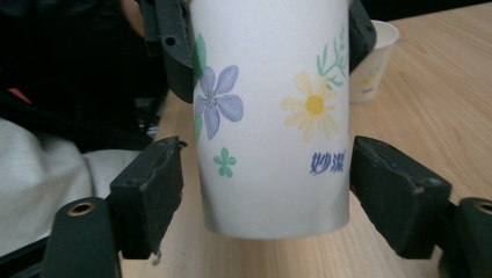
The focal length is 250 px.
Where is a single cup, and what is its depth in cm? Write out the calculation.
Pixel: (371, 64)
Opposite edges: (356, 102), (387, 24)
Span in the image = √((387 - 356)² + (102 - 24)²) = 84 px
Actual span ≈ 9.4 cm
Distance = focal length · actual span / span in the image = 250 · 9.4 / 84 = 28.0 cm
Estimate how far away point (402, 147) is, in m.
0.259
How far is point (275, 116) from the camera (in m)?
0.089
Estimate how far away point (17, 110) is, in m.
0.259
